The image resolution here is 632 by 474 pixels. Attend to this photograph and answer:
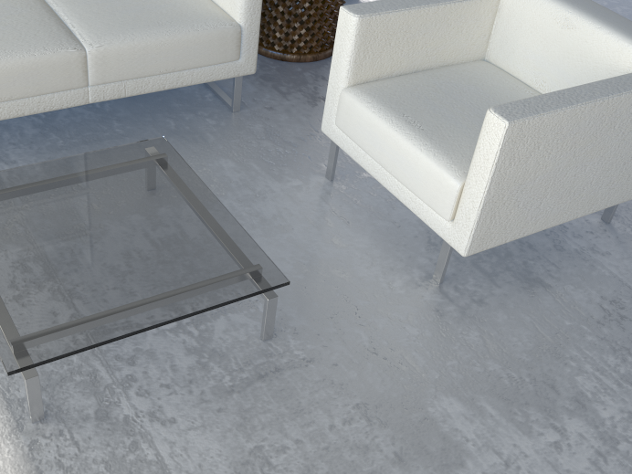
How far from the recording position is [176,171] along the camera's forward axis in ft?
7.94

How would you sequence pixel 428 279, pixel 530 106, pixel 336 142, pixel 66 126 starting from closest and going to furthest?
pixel 530 106
pixel 428 279
pixel 336 142
pixel 66 126

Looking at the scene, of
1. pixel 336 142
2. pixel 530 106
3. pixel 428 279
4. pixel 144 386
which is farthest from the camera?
pixel 336 142

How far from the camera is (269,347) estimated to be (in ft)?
7.07

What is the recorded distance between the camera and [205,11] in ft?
9.51

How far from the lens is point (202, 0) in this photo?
2.97m

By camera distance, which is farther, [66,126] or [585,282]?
[66,126]

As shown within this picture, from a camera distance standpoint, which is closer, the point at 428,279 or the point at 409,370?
the point at 409,370

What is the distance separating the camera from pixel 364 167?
261 centimetres

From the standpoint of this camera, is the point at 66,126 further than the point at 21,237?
Yes

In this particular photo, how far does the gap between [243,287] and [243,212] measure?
24.1 inches

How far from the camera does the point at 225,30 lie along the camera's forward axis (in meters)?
2.86

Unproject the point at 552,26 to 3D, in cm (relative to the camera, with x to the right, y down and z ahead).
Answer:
(73, -65, 260)

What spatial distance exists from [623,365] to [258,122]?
1554 millimetres

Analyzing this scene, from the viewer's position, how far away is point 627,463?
2.00m

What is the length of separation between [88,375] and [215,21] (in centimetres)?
141

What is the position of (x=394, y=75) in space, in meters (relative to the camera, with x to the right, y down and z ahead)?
(0.25, -0.53, 2.69)

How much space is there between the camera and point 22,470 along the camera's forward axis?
1.75 meters

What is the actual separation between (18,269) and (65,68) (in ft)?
2.85

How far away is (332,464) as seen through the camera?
1.88m

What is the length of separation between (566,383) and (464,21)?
4.06 ft

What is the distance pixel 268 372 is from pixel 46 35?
4.44ft

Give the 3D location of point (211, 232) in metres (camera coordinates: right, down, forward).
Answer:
(-0.29, -0.01, 2.21)
